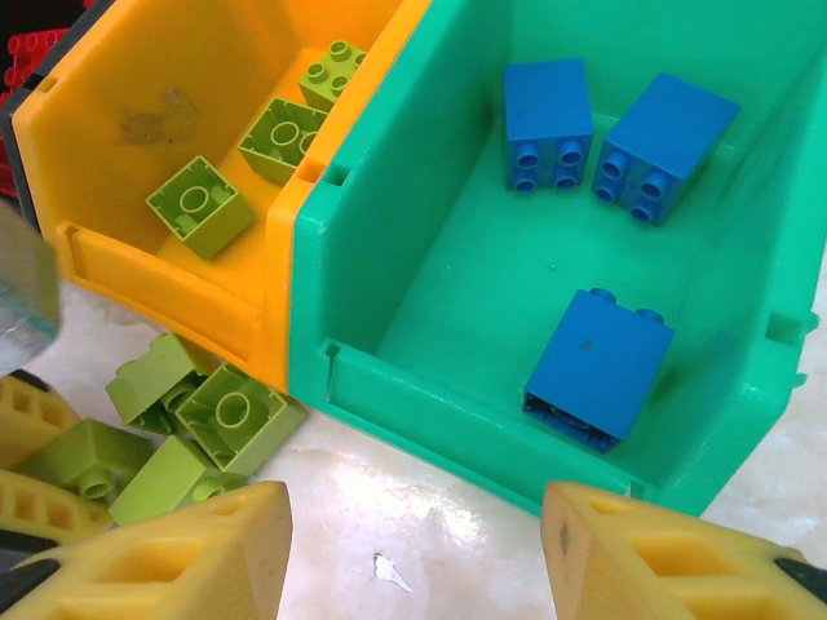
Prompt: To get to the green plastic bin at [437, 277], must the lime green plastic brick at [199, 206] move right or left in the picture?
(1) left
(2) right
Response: 2

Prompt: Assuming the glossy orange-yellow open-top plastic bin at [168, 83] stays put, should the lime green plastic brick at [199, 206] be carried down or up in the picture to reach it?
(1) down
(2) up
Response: 2

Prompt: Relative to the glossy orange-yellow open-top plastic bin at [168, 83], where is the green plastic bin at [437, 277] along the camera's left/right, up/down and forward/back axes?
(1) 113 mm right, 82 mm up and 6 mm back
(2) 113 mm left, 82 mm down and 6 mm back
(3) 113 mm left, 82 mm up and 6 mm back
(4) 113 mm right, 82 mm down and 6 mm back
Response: 4

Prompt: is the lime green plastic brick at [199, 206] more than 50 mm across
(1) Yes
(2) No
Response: 2

